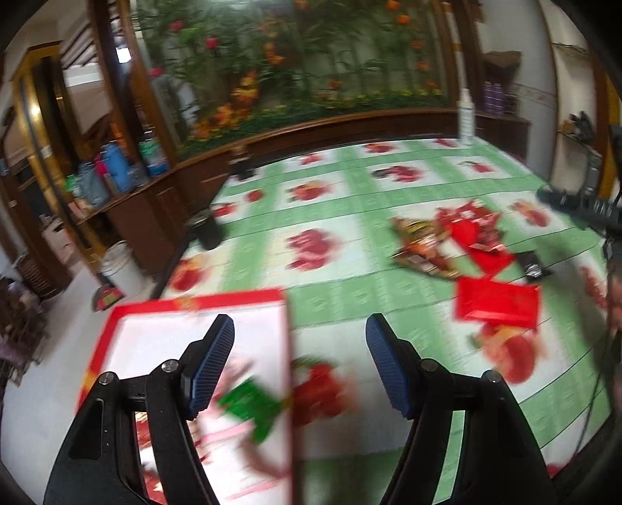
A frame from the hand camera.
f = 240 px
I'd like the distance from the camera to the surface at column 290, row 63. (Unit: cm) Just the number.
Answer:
99.7
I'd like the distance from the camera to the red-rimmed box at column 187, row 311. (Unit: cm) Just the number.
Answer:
27.1
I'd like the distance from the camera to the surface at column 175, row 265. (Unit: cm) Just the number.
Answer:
38.2
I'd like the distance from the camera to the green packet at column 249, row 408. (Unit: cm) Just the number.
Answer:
16.5
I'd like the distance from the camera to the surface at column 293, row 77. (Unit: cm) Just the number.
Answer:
105.7
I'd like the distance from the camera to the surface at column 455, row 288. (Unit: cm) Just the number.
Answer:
22.6
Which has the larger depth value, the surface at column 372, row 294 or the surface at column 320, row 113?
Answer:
surface at column 320, row 113
